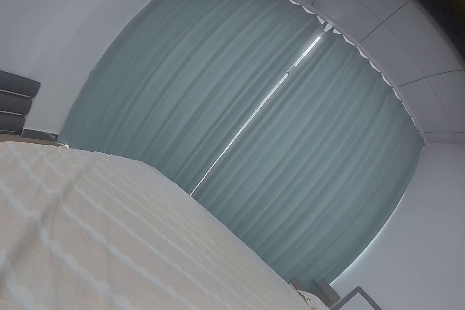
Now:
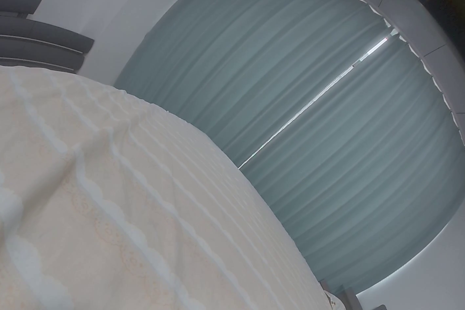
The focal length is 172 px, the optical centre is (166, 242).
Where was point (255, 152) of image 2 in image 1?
[206, 173]
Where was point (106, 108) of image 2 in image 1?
[40, 175]
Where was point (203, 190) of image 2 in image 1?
[145, 243]
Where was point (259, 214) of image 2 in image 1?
[214, 240]
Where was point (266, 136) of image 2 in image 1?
[215, 156]
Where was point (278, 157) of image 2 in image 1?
[229, 173]
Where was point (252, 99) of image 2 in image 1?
[196, 123]
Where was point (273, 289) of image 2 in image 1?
out of view
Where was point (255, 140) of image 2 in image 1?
[204, 162]
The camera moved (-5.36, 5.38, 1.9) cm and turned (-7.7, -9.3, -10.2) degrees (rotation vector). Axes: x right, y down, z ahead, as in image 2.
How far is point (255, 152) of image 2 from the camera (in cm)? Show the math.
Same point in image 1: (206, 173)
Lens distortion: too large to triangulate
Depth by eye: about 117.4 cm
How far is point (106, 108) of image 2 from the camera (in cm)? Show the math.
Same point in image 1: (40, 175)
Lens distortion: too large to triangulate
Depth by eye: about 27.1 cm
